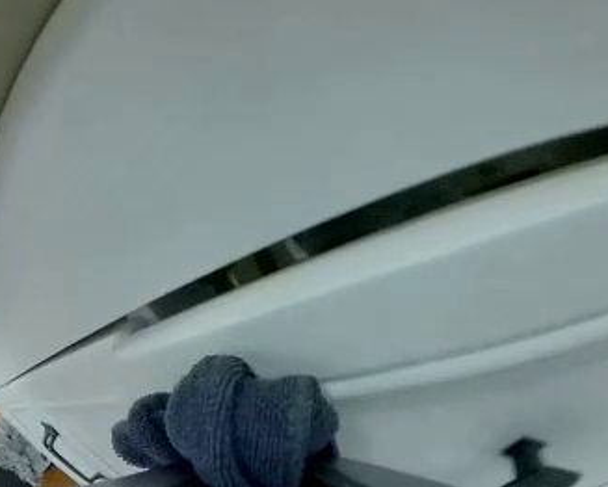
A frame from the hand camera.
direct distance the point at (153, 439)–the cloth at (235, 426):
3.8 centimeters
3D distance between the point at (350, 452) and the point at (201, 422):
6.5 centimeters
distance from the point at (238, 328) to the point at (188, 357):
2.5 centimeters
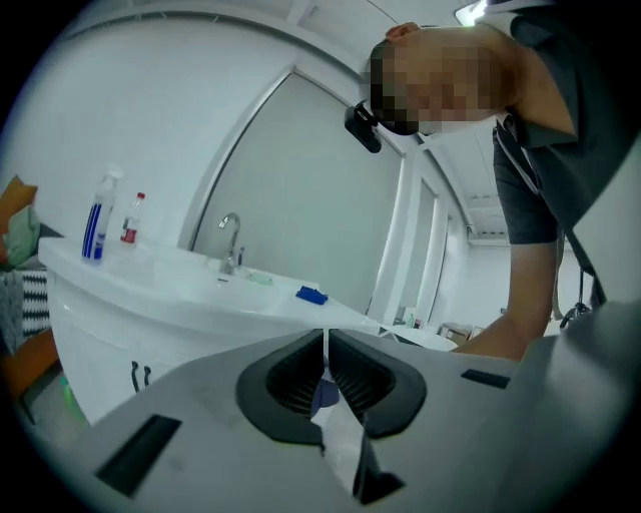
direct distance the point at (397, 234)–the point at (436, 317):
193.9 centimeters
3D distance between the point at (240, 123) and the point at (296, 175):
51.7 centimeters
distance from the point at (359, 245) to the point at (335, 280):
37.7 centimeters
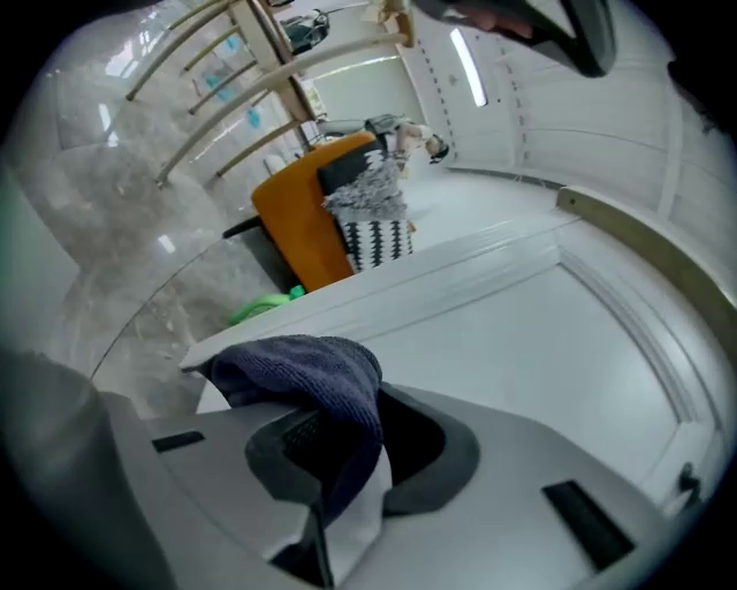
direct distance the point at (457, 314)–the point at (229, 226):
78.1 centimeters
3D distance between the point at (423, 174) and the point at (375, 145):
364.7 centimeters
distance from the point at (447, 251) to the point at (392, 233):
34.1 centimeters
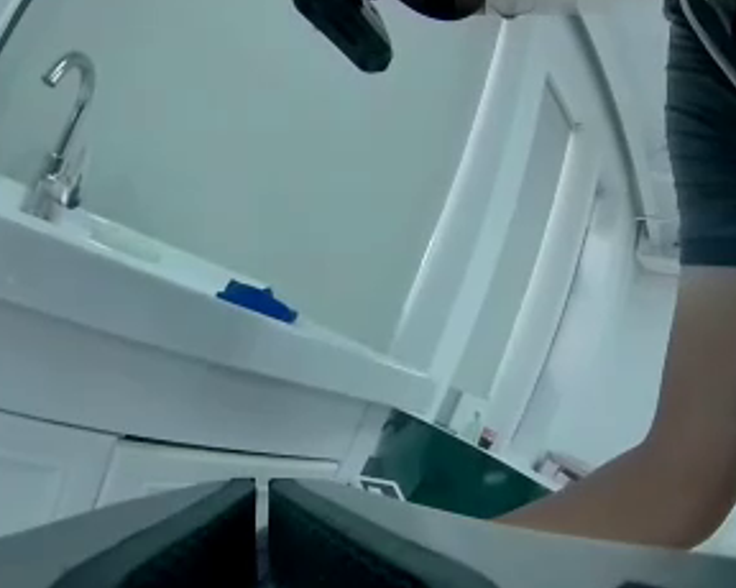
direct distance the faucet at (52, 187)–the point at (484, 167):
154.4 centimeters
3D distance between the point at (366, 162) and the point at (412, 14):
62.9 centimeters
distance from the point at (67, 259) to the point at (474, 387):
215.2 centimeters
